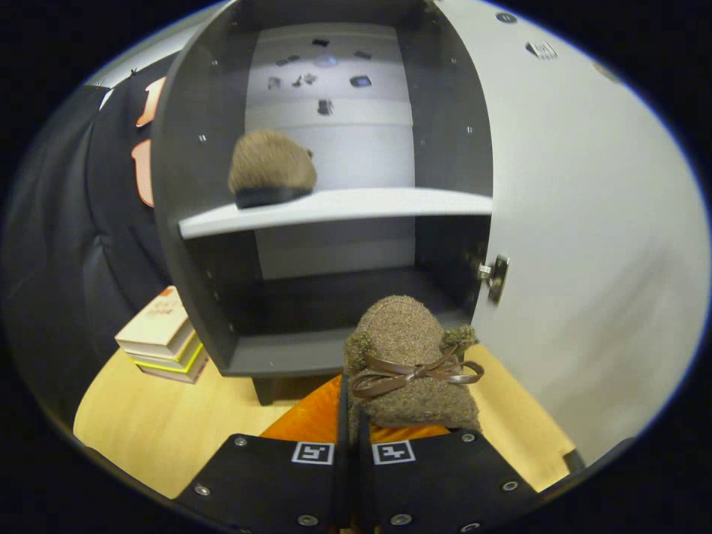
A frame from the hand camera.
How far into the scene is the dark grey shoe cabinet at pixel (x=208, y=221), counting from the camera in millimetres? About 199 mm from the camera.
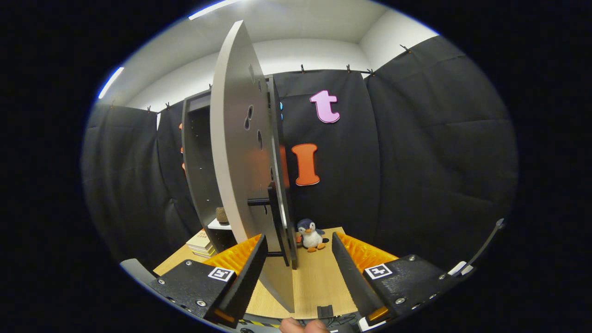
How far into the scene is the point at (x=314, y=78), counting from the camera in millimetres? About 923 mm from the camera.
